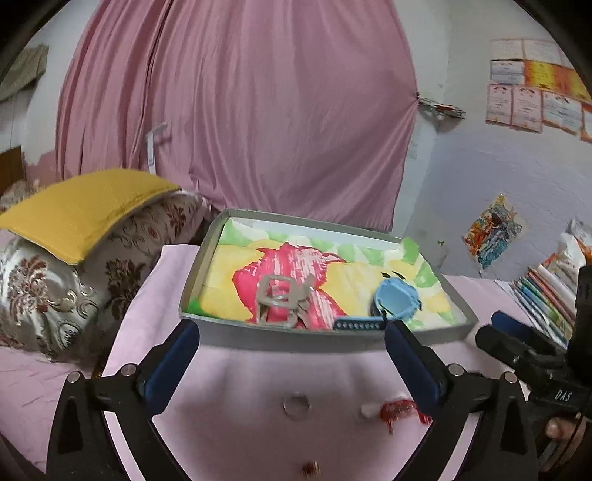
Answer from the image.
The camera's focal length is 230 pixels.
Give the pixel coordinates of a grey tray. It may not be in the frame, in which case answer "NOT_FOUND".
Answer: (259, 335)
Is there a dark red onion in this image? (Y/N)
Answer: N.
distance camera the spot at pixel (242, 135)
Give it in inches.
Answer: 43.6 inches.
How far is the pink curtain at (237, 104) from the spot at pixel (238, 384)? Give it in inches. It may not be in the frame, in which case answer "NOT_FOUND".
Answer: 50.7 inches.
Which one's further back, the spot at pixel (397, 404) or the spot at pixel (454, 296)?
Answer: The spot at pixel (454, 296).
